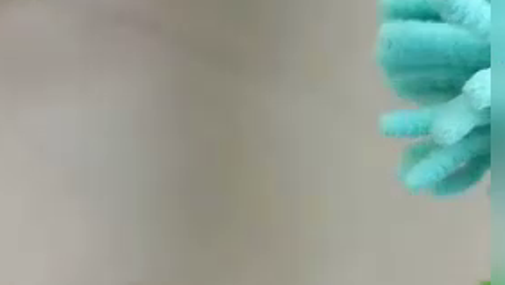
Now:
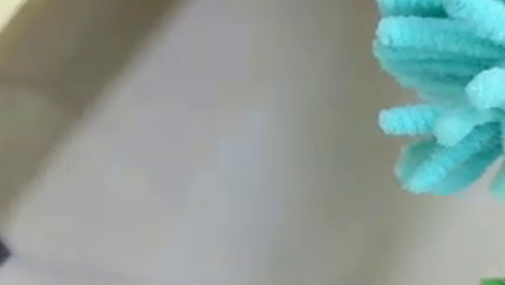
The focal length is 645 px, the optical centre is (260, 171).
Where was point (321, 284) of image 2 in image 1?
[257, 79]
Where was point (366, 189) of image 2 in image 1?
[293, 26]
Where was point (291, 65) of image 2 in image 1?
out of view
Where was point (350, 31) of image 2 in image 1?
out of view
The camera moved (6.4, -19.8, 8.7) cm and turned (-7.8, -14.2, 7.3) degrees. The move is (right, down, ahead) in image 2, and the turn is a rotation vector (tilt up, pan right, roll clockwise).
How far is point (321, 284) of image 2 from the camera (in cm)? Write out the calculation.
Same point in image 1: (257, 79)
Lens distortion: small
With the camera's turn undone = (257, 79) rotated by (7.8, 14.2, -7.3) degrees = (404, -27)
Parallax in y = -27 − 284 = -311 px
Pixels from centre = -27 − 171 = -198 px
Depth = (focal length × move down − pixels from centre × move ahead) / parallax = (645 × (-19.8) − (-198) × 8.7) / (-311) = (-12771 − (-1722.6)) / (-311) = -11048.4 / (-311) = 35.5 cm
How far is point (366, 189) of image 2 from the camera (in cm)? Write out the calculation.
Same point in image 1: (293, 26)
Lens distortion: small
With the camera's turn undone = (293, 26) rotated by (7.8, 14.2, -7.3) degrees = (437, -92)
Parallax in y = -92 − 189 = -281 px
Pixels from centre = -92 − 171 = -263 px
Depth = (focal length × move down − pixels from centre × move ahead) / parallax = (645 × (-19.8) − (-263) × 8.7) / (-281) = (-12771 − (-2288.1)) / (-281) = -10482.9 / (-281) = 37.3 cm
